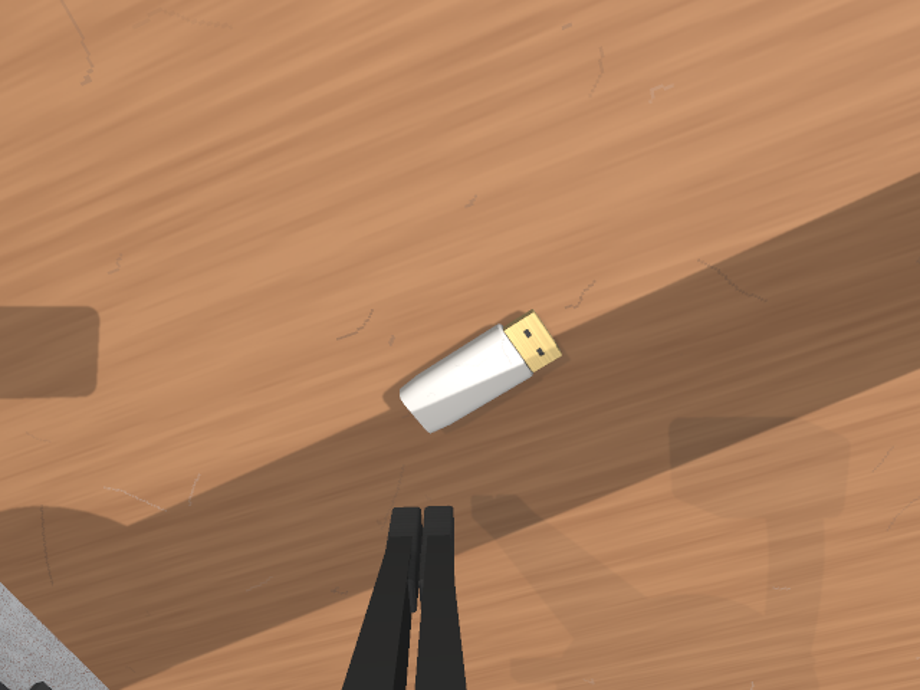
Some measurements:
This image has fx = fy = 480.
Q: If the hand keeps moving straight where it points, how far until the fingertips are level with the plug?
A: 2.3 centimeters
Q: How far must I push the gripper forward so the fingertips line up with the surface at (607, 393)?
A: 2.9 centimeters
Q: I'm trying to aim at the surface at (607, 393) — tell me the sideways and up/down shift.
A: right: 5.0 centimeters / up: 1.7 centimeters
Q: Which is closer to the gripper's jaws: the surface at (488, 190), or the surface at (814, 516)?
A: the surface at (488, 190)
Q: How far must the end effector travel sideways and vertically to aim directly at the plug?
A: right: 1.4 centimeters / up: 2.8 centimeters
